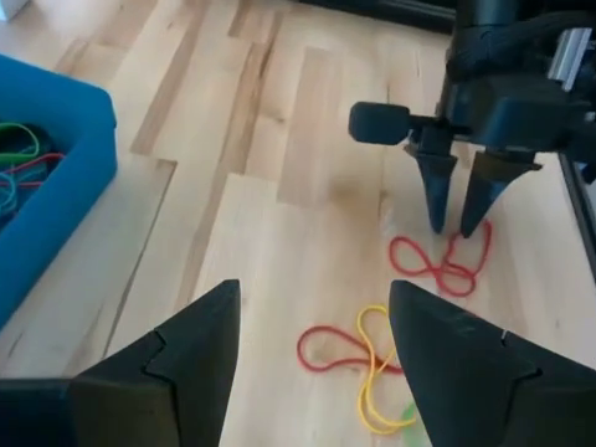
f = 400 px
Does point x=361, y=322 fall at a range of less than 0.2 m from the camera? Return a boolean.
False
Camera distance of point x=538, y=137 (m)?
0.257 m
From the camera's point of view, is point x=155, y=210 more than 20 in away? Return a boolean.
False
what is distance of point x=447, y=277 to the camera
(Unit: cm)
32.1 cm
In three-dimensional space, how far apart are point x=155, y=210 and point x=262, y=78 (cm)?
18.6 cm
